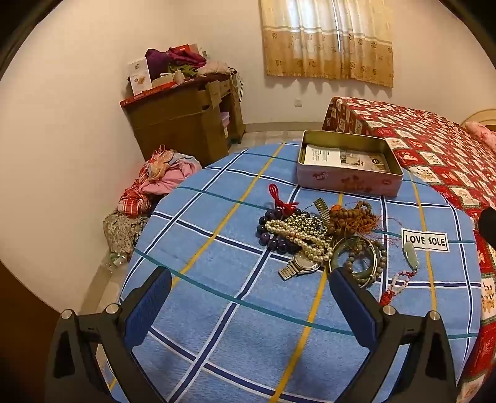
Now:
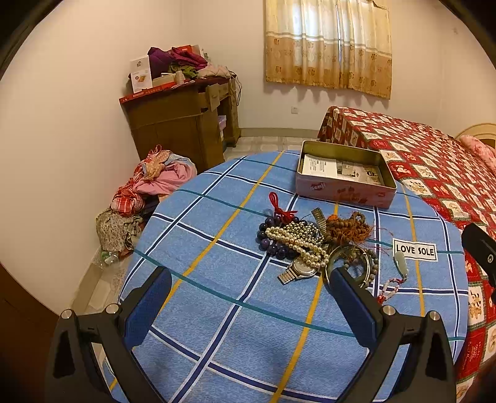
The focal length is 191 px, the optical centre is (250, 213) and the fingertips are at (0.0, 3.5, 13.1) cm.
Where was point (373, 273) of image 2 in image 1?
[381, 266]
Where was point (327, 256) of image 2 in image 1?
[331, 249]
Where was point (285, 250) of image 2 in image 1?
[286, 243]
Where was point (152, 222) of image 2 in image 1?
[151, 221]
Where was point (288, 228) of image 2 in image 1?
[289, 221]
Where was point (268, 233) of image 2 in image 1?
[268, 227]
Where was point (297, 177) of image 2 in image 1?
[298, 167]
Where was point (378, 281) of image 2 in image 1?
[386, 274]
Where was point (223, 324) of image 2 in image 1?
[220, 323]
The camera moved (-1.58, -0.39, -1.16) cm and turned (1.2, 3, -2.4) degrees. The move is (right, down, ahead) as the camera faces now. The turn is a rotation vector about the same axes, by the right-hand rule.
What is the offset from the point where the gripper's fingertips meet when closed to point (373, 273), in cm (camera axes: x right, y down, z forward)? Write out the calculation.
Same point in image 1: (381, 266)
Lens distortion: too large to triangulate
Depth by eye: about 20.1 cm
Right of the camera: about 16.0 cm
Down from the camera: about 7.7 cm
Offset = (right, down, depth) - fingertips = (16.0, 7.7, 20.1) - (0.0, 3.5, 13.1) = (16.0, 4.2, 7.0) cm
Between the fingers? no
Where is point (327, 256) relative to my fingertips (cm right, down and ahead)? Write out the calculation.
Same point in image 1: (331, 249)
Lens distortion: small
Without the rotation = (331, 249) rotated by (-1.2, -3, 2.4) degrees = (318, 255)
Disparity in x = 318 - 327 = -9 px, too small to triangulate
Depth by eye: about 22.6 cm
Right of the camera: about 9.9 cm
Down from the camera: about 5.4 cm
Offset = (right, down, depth) - fingertips = (9.9, 5.4, 22.6) - (0.0, 3.5, 13.1) = (9.9, 1.9, 9.5) cm
Between the fingers? no
